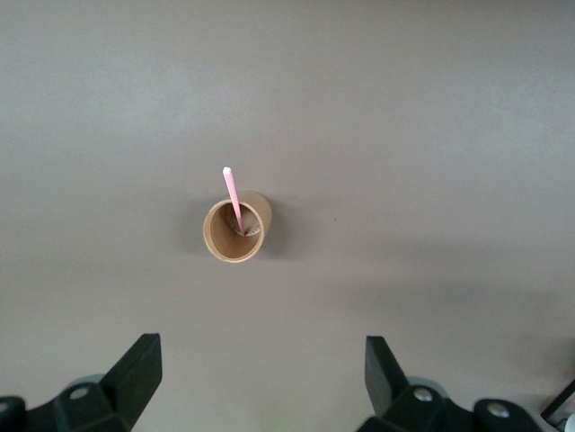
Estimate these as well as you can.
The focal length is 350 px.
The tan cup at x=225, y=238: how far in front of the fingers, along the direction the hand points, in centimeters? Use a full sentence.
Depth-wise, along the approach, the tan cup at x=225, y=238 lies in front of the fingers by 35.1 cm.

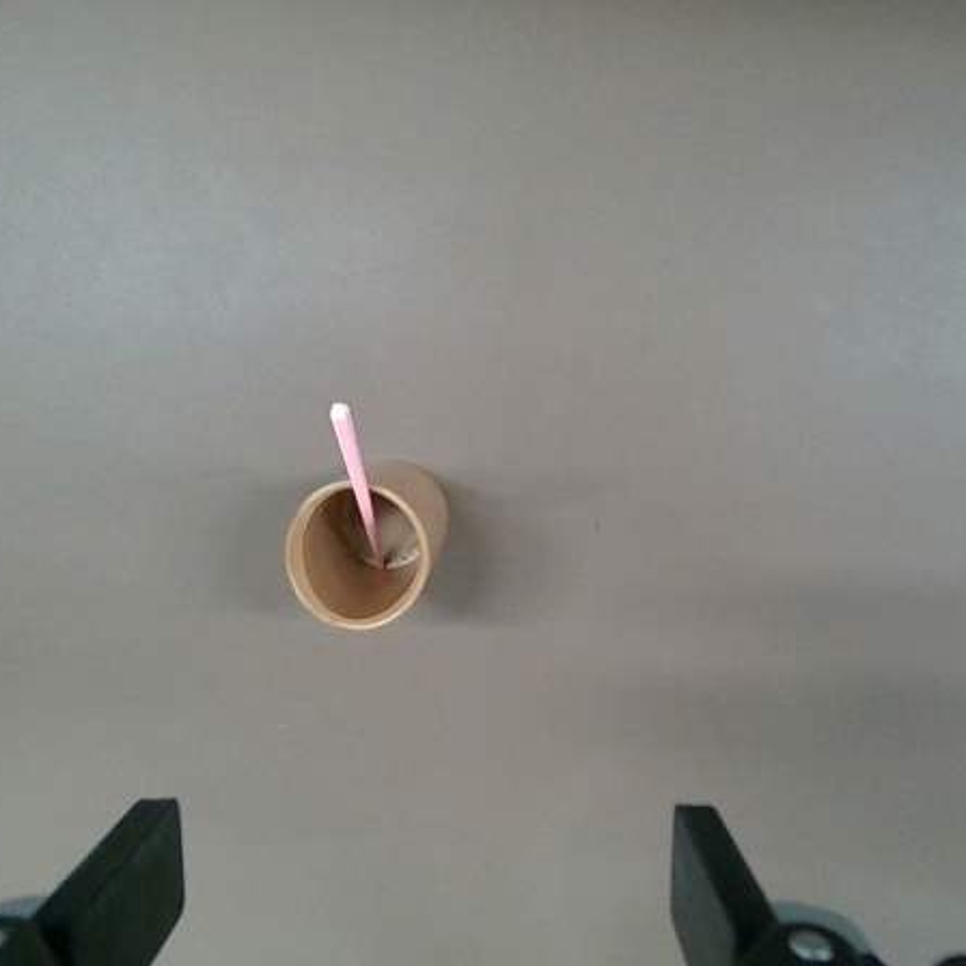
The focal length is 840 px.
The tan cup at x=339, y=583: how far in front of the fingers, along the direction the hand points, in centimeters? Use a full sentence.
Depth-wise, along the approach, the tan cup at x=339, y=583 lies in front of the fingers by 34.9 cm.

